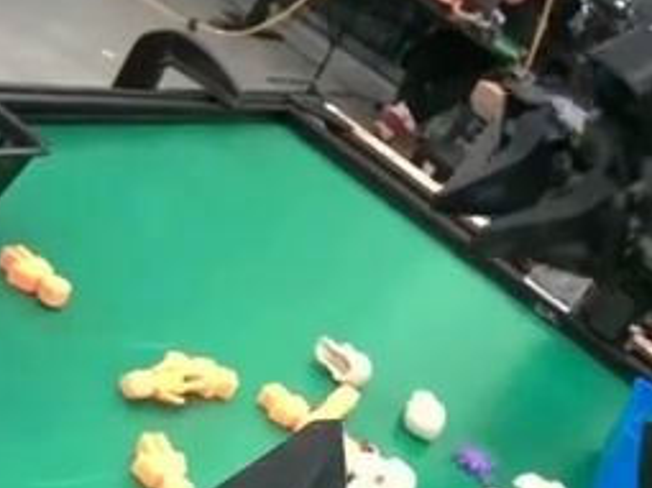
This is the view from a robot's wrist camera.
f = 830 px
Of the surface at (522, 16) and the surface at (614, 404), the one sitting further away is the surface at (522, 16).
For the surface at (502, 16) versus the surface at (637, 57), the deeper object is the surface at (502, 16).
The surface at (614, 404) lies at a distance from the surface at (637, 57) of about 13.7 in.
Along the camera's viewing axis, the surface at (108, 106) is 24.8 in out.
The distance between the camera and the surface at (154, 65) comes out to 30.2 in.
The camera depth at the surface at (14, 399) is 12.6 in.
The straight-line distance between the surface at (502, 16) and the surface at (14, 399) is 123.4 in.
